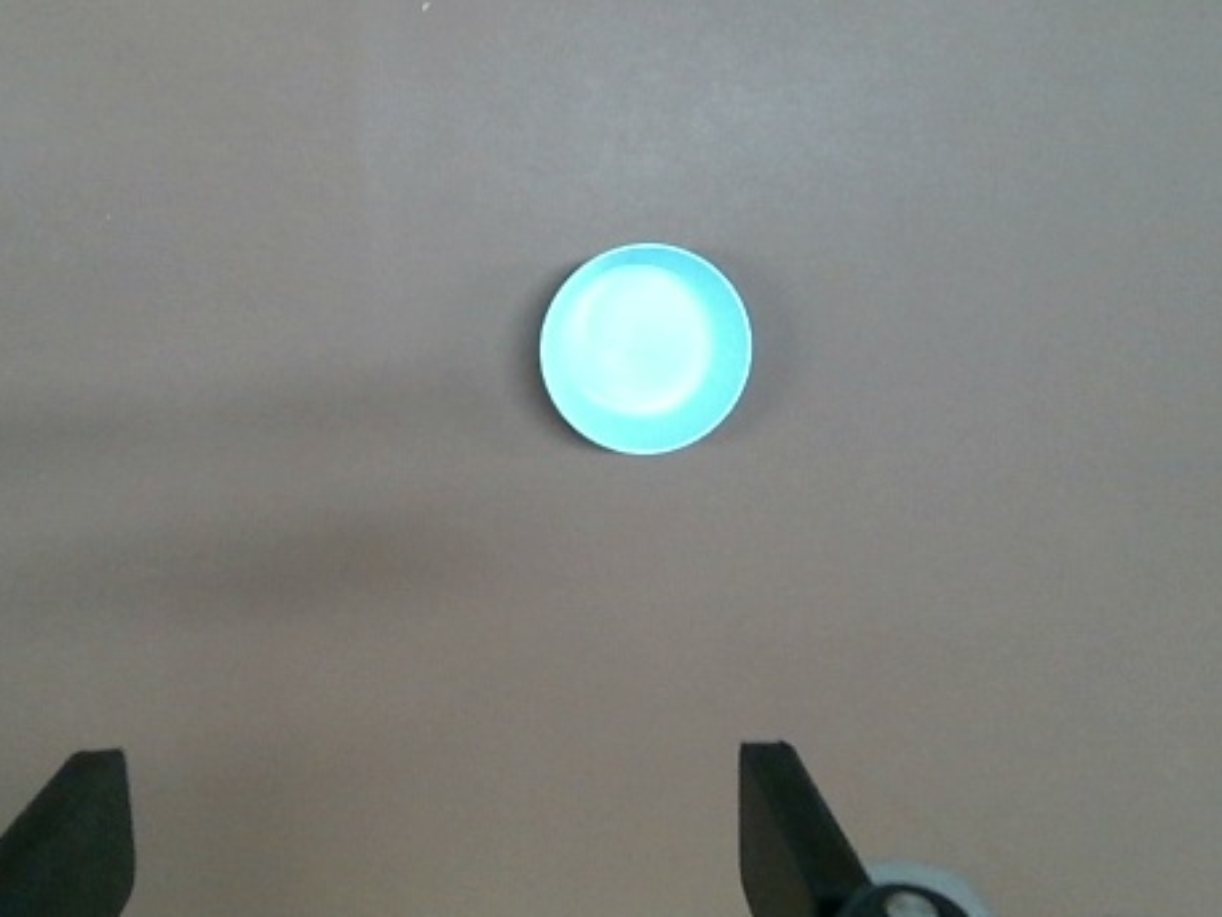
I'd like to know the width of the blue bowl at 645,351. Tell me briefly.
Answer:
It's about 12.6 cm across.
